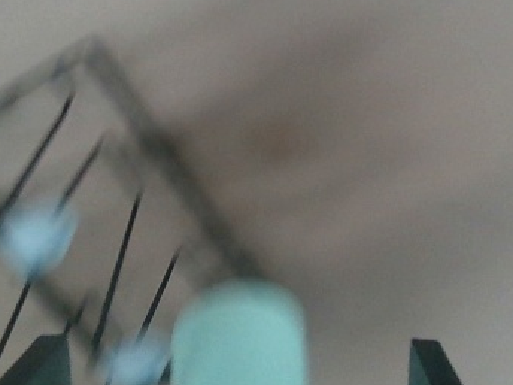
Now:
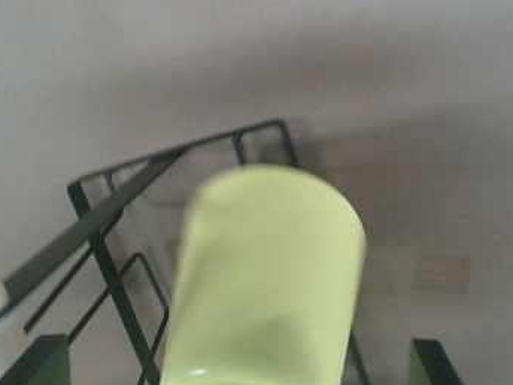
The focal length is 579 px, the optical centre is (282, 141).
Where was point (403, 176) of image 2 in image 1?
[210, 65]
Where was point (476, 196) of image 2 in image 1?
[277, 65]
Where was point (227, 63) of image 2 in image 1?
[22, 3]
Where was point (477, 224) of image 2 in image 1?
[287, 90]
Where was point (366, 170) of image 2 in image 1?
[176, 68]
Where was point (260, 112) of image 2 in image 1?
[66, 40]
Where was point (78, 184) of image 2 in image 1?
out of view
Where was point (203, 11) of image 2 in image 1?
out of view
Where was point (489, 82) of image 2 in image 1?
out of view
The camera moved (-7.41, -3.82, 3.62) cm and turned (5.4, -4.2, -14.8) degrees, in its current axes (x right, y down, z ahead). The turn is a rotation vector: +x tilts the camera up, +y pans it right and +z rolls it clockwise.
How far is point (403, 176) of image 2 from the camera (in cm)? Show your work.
Match in image 1: (210, 65)
Lens distortion: small
Corrected for the turn = (210, 65) rotated by (-5.4, 4.2, 14.8) degrees = (267, 109)
Parallax in x = 267 − 403 = -136 px
Pixels from centre = 267 − 282 = -15 px
Depth = (focal length × move right − pixels from centre × move ahead) ÷ parallax = (579 × (-7.41) − (-15) × 3.62) ÷ (-136) = (-4290.39 − (-54.3)) ÷ (-136) = -4236.09 ÷ (-136) = 31.1 cm
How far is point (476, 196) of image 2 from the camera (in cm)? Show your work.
Match in image 1: (277, 65)
Lens distortion: small
Corrected for the turn = (277, 65) rotated by (-5.4, 4.2, 14.8) degrees = (331, 126)
Parallax in x = 331 − 476 = -145 px
Pixels from centre = 331 − 282 = 49 px
Depth = (focal length × move right − pixels from centre × move ahead) ÷ parallax = (579 × (-7.41) − 49 × 3.62) ÷ (-145) = (-4290.39 − 177.38) ÷ (-145) = -4467.77 ÷ (-145) = 30.8 cm
